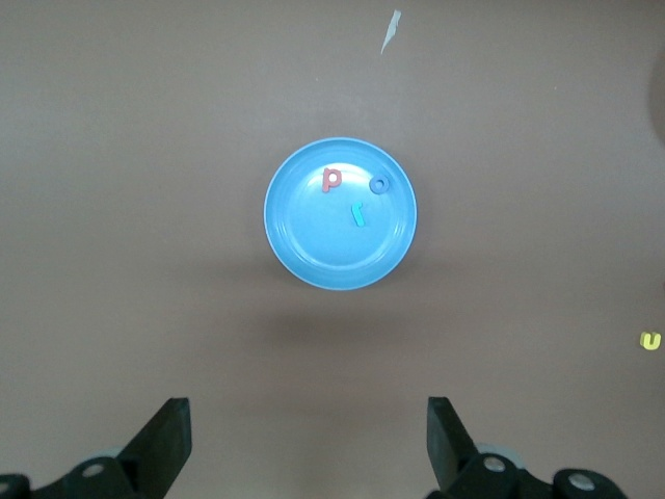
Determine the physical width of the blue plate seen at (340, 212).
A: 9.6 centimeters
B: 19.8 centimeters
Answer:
B
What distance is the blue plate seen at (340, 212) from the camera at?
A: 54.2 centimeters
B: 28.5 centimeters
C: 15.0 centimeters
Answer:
A
